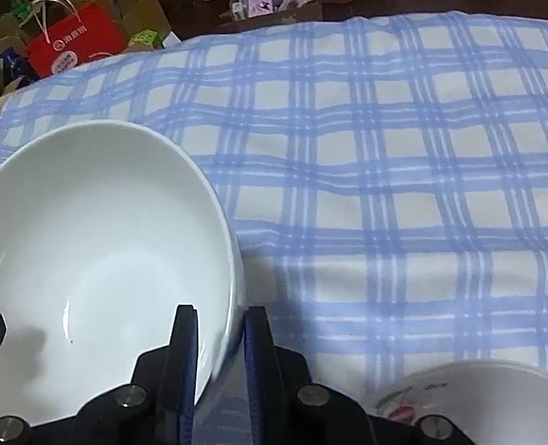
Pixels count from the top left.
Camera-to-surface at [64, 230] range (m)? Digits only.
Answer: 0.172
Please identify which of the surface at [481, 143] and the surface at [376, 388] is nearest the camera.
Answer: surface at [376, 388]
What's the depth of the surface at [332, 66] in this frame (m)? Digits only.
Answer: 0.322
